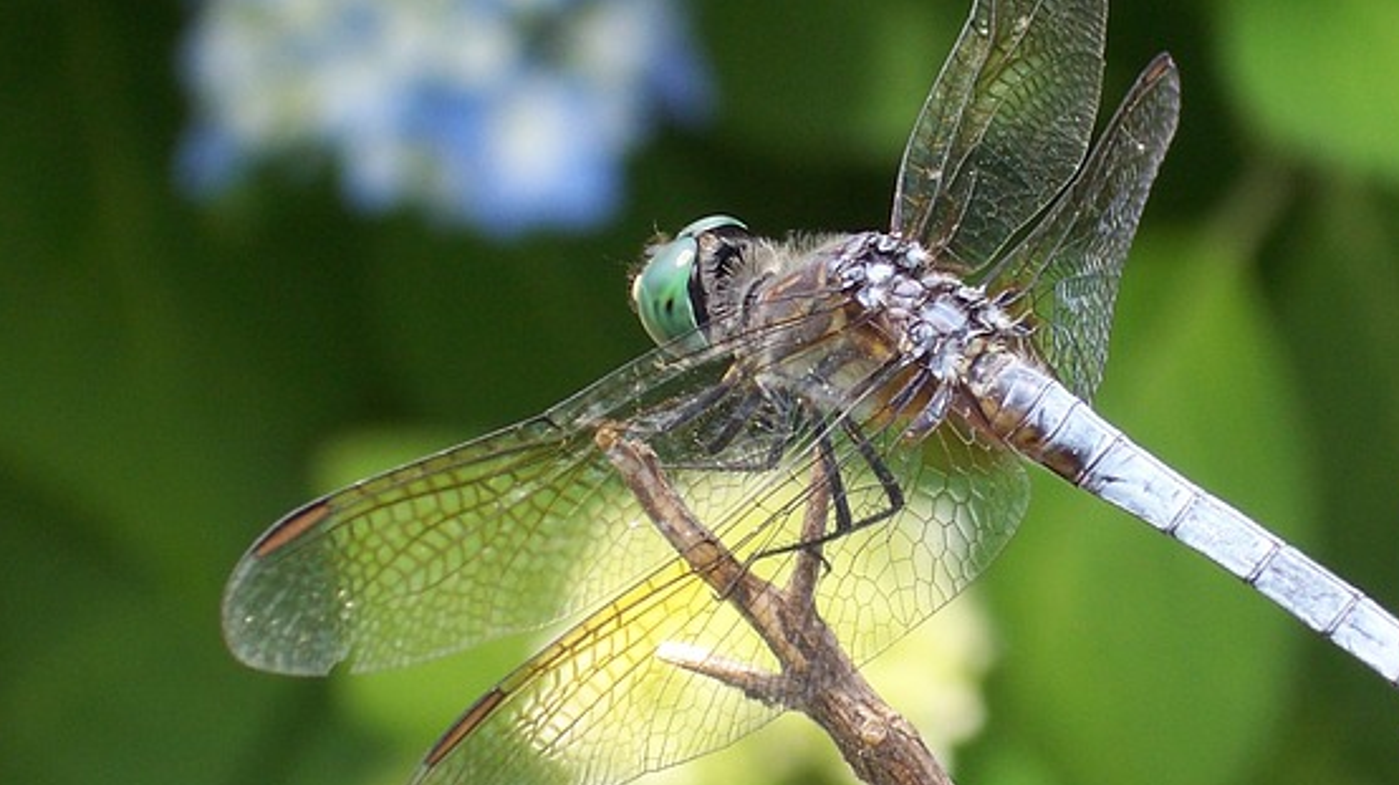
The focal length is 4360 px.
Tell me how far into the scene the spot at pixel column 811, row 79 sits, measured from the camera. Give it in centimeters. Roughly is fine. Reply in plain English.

Roughly 23 centimetres from the viewpoint.

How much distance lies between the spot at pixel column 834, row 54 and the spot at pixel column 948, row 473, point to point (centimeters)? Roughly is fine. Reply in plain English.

Approximately 7 centimetres.

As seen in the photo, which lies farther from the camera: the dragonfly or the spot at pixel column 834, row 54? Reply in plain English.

I think the spot at pixel column 834, row 54.

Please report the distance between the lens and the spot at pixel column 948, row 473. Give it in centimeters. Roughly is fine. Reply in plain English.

The depth is 16 centimetres.

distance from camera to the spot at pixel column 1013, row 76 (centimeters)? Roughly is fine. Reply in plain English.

It's 17 centimetres away.

